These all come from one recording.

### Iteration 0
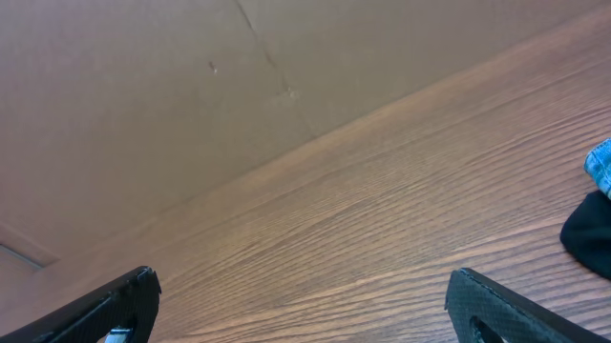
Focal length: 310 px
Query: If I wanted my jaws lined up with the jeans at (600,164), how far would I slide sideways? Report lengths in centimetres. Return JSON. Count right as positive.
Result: {"right_cm": 22}

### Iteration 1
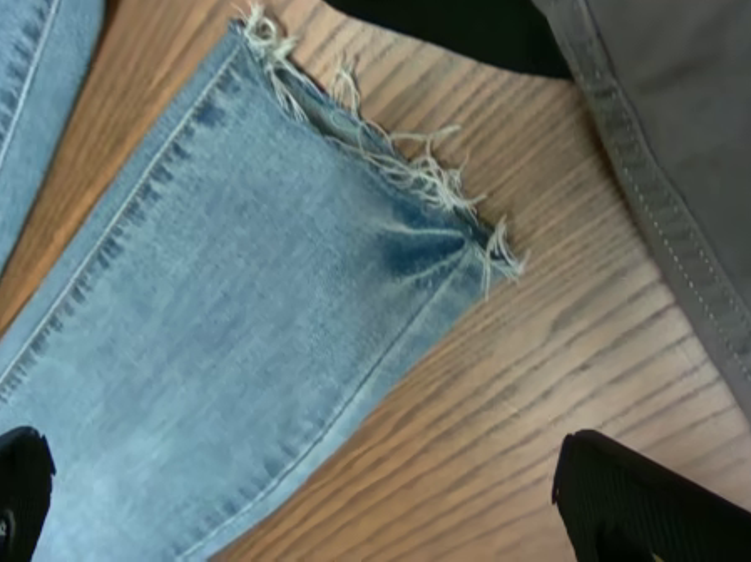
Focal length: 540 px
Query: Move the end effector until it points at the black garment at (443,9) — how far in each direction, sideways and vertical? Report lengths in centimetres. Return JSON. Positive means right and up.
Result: {"right_cm": 4, "up_cm": 7}

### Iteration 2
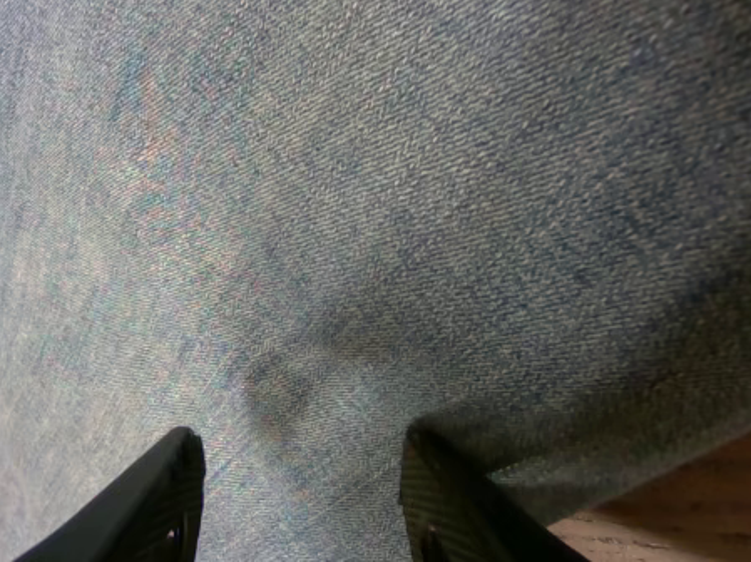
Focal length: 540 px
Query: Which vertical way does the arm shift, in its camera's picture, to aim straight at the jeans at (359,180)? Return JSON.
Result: {"answer": "up"}
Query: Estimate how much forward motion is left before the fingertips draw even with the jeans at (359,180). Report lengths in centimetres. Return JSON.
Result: {"answer_cm": 1}

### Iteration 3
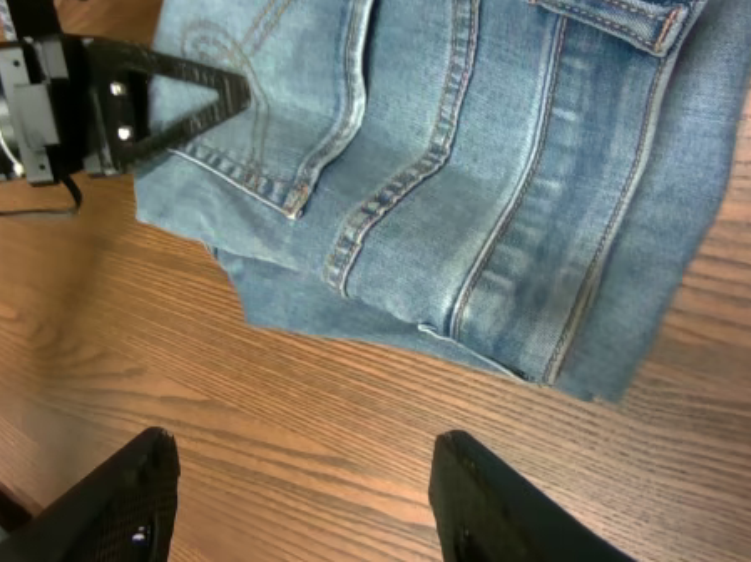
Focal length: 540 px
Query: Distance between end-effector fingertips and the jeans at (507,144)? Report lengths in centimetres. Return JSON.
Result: {"answer_cm": 19}
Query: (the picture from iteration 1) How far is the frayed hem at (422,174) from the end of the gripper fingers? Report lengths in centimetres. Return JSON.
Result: {"answer_cm": 12}
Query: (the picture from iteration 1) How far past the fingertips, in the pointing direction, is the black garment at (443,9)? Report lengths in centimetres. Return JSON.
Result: {"answer_cm": 10}
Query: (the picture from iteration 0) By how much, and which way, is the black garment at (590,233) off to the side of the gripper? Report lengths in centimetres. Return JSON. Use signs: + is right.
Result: {"right_cm": 20}
